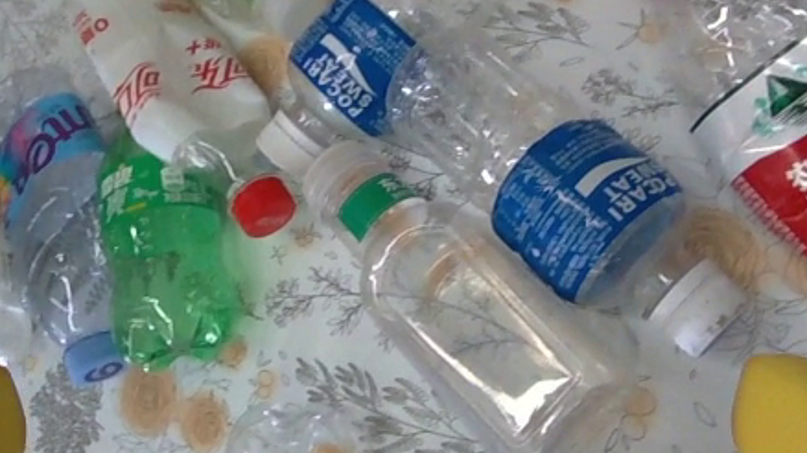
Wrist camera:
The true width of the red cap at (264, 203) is 1 inch.
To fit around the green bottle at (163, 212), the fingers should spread 2 inches.
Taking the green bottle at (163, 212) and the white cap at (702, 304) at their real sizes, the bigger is the green bottle.
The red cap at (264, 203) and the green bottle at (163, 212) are 2 inches apart.
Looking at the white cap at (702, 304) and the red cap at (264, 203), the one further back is the red cap.
